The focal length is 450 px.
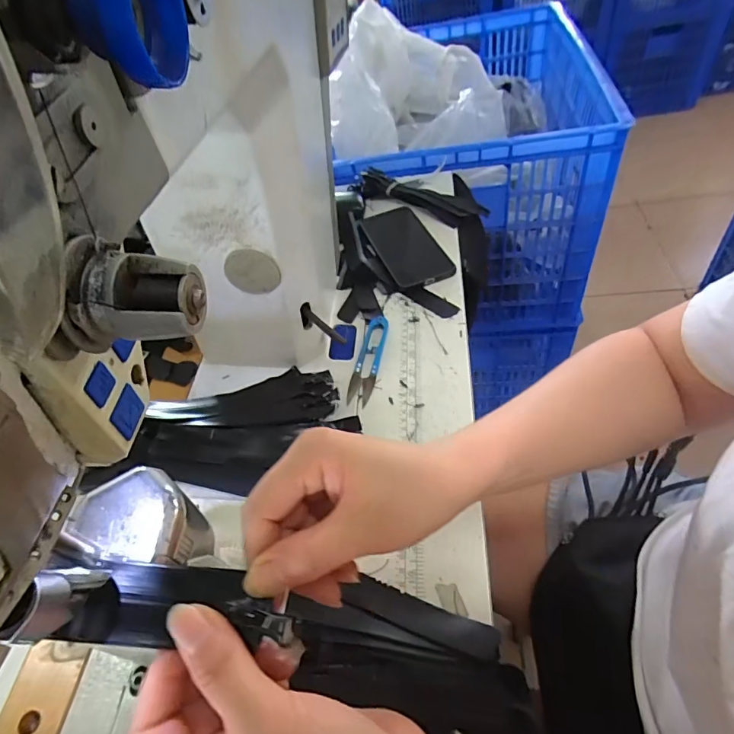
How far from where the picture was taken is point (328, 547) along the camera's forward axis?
201 mm

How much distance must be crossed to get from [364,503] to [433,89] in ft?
3.167

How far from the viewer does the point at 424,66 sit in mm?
980

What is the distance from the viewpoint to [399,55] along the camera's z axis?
945mm

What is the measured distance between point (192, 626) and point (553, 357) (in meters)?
0.992

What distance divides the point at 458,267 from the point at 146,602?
472 mm

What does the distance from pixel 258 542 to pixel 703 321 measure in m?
0.295

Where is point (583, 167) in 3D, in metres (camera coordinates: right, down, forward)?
(0.334, -0.307, 0.693)

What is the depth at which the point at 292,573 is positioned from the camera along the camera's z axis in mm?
194

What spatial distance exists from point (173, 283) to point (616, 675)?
450 millimetres

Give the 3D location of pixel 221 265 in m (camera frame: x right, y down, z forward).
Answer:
(-0.122, -0.085, 0.377)

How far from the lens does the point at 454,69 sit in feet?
3.190

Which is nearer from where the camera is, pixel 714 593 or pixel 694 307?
pixel 714 593

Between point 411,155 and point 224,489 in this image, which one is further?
point 411,155

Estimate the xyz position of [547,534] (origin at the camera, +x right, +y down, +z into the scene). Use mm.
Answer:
(191, 177, 477)

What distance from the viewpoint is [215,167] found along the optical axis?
30.9 cm

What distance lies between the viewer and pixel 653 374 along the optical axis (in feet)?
0.994

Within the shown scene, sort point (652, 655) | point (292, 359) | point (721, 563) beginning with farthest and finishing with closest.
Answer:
point (292, 359), point (652, 655), point (721, 563)

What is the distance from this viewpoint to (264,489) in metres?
0.208

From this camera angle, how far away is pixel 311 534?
0.659 feet

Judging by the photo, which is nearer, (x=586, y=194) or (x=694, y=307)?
(x=694, y=307)

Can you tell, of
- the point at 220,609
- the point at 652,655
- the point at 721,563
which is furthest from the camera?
the point at 652,655

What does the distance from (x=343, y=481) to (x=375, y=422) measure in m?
0.225
